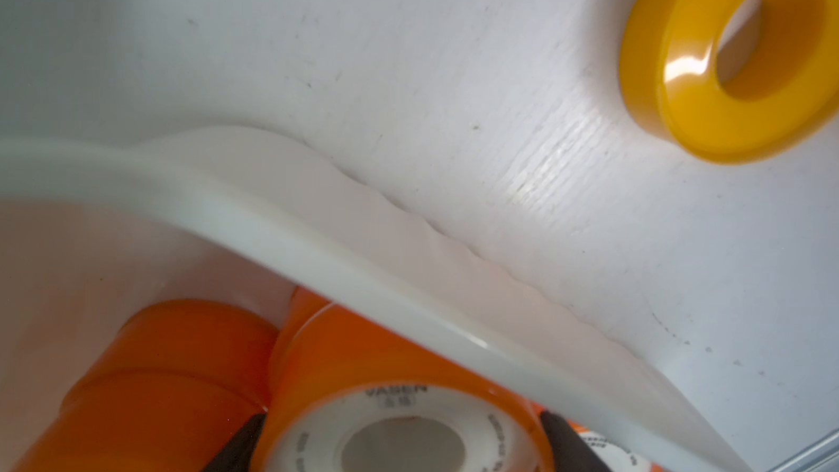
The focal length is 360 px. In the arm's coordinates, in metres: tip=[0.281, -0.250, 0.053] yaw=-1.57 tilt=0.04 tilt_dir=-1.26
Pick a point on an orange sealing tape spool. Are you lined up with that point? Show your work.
Orange sealing tape spool: at (172, 388)
Spot straight below the gripper: (412, 319)
Offset right in the image ≈ -0.069 m
Offset up in the image ≈ 0.006 m (measured parallel to the ground, though from here the point appears below the landing spot)
Image right, in the arm's axes = (cos(yaw), sin(yaw)) = (cos(-1.57), sin(-1.57)) = (0.001, -1.000)
Image up, in the arm's axes = (-sin(yaw), cos(yaw)) = (1.000, 0.001)
Move = offset right × image right + offset up × image up = -0.069 × (0.001, -1.000) + 0.006 × (1.000, 0.001) = (0.006, 0.069) m
New position = tip + move = (0.281, -0.250) + (0.006, 0.069) = (0.287, -0.181) m
Distance to move = √(0.006² + 0.069²) = 0.069 m
Lined up (within 0.02 m)? 0.069 ≥ 0.02, so no
